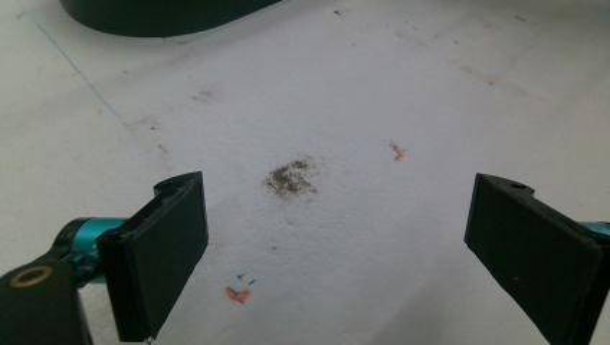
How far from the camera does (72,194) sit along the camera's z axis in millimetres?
134

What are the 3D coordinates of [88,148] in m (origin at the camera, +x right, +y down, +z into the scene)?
(-0.104, -0.012, 0.149)

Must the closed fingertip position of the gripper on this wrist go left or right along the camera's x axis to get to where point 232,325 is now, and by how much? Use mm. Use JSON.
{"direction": "left", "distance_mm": 35}

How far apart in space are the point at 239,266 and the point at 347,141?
8.1cm

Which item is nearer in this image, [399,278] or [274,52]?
[399,278]

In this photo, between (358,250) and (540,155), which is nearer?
(358,250)

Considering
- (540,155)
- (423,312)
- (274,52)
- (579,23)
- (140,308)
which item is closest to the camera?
(140,308)

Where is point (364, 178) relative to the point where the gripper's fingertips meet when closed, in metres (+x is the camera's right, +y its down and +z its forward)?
(0.018, -0.004, 0.034)

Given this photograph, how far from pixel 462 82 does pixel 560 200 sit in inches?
3.44

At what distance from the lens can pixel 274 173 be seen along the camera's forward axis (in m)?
0.147

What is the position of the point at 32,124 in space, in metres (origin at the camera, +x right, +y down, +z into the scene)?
(-0.137, -0.024, 0.156)

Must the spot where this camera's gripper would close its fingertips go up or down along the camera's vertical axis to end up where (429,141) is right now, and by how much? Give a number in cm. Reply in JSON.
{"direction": "up", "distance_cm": 2.4}

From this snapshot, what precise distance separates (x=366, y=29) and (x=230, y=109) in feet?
0.402

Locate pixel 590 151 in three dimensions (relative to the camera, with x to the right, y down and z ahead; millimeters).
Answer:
(153, -11, 166)

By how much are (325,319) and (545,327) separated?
0.065 metres

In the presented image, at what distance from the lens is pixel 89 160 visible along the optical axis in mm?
145

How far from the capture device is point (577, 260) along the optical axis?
6.1 cm

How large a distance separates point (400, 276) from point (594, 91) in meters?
0.190

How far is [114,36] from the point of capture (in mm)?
203

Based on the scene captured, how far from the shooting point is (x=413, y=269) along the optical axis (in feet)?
0.404

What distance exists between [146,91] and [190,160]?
0.194 feet

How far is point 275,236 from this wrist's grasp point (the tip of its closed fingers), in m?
0.032

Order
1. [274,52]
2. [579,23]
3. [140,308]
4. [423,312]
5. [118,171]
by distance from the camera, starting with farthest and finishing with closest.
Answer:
[579,23], [274,52], [118,171], [423,312], [140,308]

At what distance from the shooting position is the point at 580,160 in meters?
0.162

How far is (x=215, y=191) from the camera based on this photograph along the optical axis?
139 millimetres

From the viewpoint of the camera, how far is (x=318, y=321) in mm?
110

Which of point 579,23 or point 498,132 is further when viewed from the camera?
point 579,23
